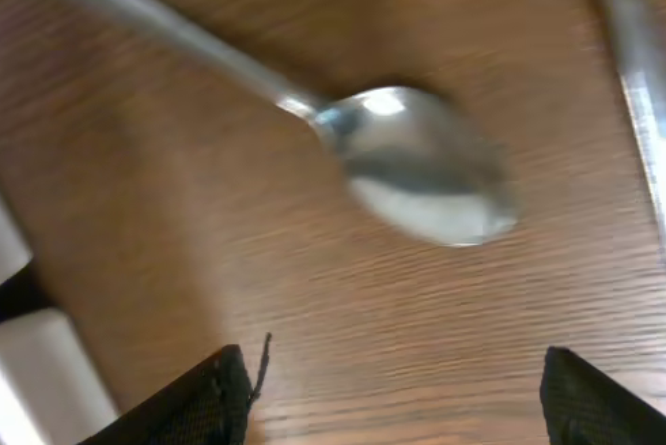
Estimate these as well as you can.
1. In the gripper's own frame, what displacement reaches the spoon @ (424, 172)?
11 millimeters to the right; 21 millimeters up; 65 millimeters forward.
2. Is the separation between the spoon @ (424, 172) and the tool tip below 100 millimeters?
Yes.
